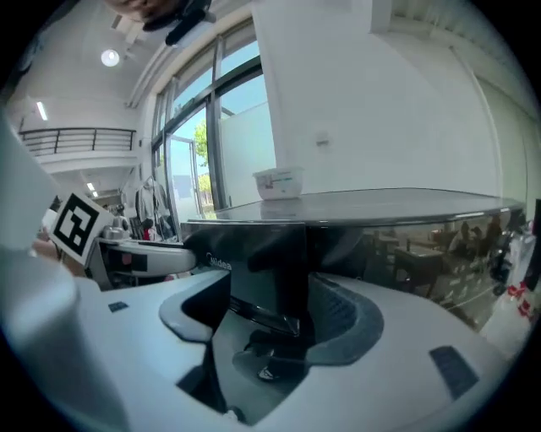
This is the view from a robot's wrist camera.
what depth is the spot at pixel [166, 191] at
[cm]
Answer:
about 226.6 cm
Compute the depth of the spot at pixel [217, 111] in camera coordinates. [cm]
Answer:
about 150.8 cm
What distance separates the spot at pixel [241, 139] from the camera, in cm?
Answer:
about 141.4 cm
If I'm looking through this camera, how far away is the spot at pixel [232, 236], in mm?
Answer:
about 108 mm
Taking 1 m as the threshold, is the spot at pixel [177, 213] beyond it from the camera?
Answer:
yes
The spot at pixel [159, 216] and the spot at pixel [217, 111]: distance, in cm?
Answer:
about 222.2 cm
